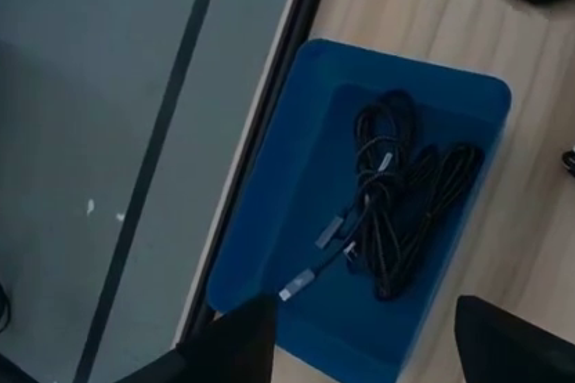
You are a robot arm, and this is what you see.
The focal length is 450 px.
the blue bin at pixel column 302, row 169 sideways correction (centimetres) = 4.3 left
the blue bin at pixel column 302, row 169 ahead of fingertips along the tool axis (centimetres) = 35.1
